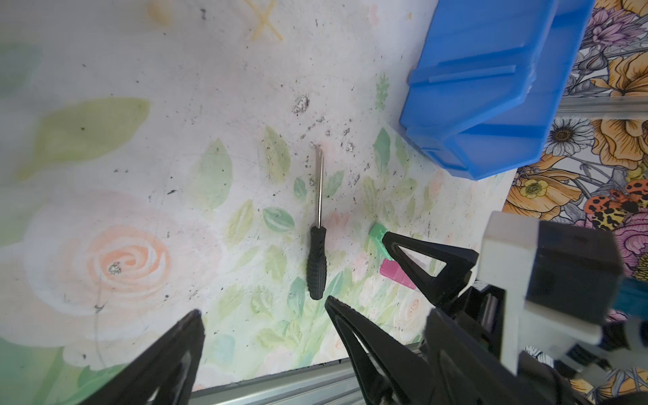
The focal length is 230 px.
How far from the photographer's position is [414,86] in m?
0.262

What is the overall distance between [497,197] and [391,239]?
56.2cm

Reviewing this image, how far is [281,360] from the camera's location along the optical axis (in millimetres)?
246

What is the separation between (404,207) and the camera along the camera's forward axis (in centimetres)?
32.7

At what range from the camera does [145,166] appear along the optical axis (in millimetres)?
136

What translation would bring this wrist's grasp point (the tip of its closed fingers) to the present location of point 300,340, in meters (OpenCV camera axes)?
(-0.017, 0.103, 0.163)

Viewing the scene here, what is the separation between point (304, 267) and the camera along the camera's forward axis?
23.5 cm

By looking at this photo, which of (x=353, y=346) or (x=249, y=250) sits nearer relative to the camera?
(x=353, y=346)

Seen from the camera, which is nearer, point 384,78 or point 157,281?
point 157,281

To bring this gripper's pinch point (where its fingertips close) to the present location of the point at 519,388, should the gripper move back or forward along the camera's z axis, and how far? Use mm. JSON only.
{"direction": "back", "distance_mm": 35}

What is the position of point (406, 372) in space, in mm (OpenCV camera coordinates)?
(50, 91, 125)

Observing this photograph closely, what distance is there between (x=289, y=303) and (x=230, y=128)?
0.555 feet

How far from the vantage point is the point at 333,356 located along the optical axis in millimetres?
305

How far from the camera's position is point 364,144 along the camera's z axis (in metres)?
0.247

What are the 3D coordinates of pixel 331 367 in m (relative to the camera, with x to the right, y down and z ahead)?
(0.020, 0.214, 0.303)

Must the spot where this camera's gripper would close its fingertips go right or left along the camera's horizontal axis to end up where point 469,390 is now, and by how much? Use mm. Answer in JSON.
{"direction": "right", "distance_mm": 53}

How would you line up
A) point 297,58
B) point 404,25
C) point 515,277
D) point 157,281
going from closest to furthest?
point 515,277 → point 157,281 → point 297,58 → point 404,25

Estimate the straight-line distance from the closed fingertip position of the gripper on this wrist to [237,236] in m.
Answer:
0.110

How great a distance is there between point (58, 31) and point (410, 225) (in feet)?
1.244

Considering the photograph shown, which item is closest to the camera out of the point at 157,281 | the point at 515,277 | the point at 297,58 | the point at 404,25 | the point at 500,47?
the point at 515,277

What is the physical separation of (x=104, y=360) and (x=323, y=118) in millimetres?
226

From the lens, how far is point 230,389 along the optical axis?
21.2cm

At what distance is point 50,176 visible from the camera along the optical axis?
0.114 m

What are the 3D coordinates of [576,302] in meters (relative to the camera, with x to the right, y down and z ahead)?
(0.112, 0.043, 0.097)

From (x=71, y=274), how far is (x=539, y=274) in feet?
0.784

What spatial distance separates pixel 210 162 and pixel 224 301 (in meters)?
0.108

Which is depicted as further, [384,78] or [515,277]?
[384,78]
